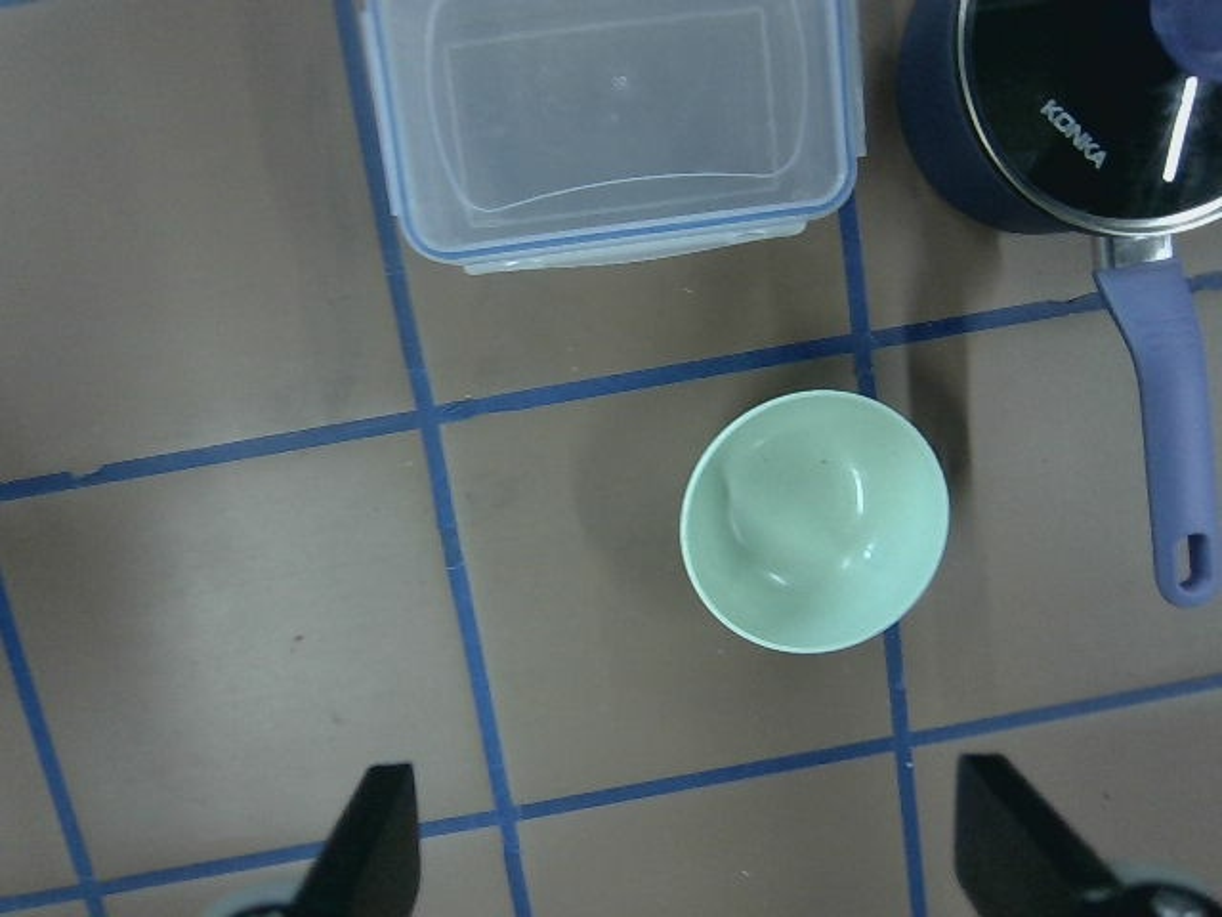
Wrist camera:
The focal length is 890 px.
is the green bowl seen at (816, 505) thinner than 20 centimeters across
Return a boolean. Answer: True
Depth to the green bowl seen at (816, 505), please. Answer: 48.7 centimeters.
